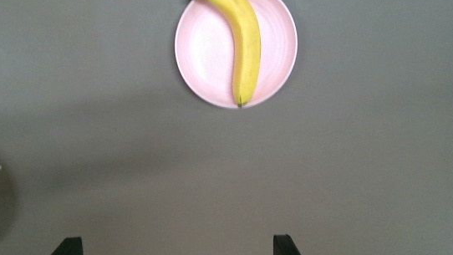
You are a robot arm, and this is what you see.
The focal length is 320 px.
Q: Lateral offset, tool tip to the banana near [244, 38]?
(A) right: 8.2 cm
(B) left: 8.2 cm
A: (A) right: 8.2 cm
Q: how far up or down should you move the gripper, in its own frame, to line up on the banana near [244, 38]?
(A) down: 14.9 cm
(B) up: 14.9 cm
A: (B) up: 14.9 cm
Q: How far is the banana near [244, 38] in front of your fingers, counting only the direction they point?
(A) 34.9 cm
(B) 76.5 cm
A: (A) 34.9 cm
